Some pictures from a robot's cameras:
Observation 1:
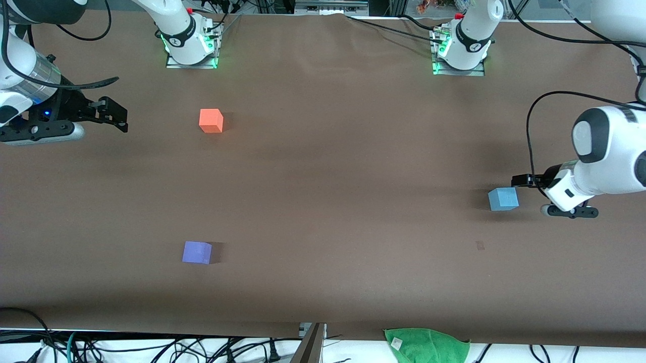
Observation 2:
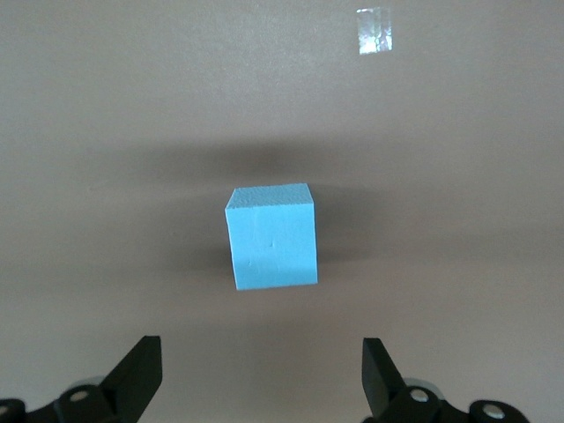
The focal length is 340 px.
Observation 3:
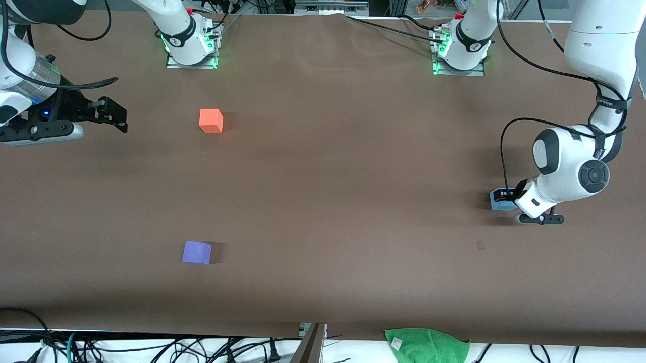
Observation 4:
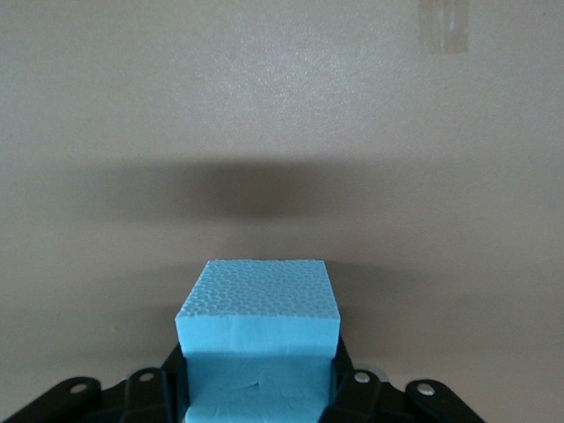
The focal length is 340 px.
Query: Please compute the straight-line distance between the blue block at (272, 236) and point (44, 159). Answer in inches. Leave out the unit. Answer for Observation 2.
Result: 7.7
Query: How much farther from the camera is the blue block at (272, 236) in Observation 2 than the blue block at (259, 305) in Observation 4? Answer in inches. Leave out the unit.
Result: 4.2
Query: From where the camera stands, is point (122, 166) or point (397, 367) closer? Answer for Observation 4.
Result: point (122, 166)
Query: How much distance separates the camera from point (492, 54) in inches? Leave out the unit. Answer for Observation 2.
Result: 10.2
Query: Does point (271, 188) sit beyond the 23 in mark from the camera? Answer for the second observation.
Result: No
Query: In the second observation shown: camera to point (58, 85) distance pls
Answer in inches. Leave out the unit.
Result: 10.0
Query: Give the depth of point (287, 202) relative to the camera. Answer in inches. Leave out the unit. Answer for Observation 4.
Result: 6.7
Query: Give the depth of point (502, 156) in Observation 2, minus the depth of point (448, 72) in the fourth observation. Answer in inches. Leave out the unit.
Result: 5.1
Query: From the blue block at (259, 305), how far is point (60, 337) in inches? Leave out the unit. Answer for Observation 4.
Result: 5.1
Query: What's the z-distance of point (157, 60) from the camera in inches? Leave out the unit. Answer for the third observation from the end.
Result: 9.9
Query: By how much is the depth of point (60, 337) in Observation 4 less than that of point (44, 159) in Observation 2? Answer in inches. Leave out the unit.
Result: 3.4
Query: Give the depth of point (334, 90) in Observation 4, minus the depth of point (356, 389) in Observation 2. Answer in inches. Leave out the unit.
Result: -8.0
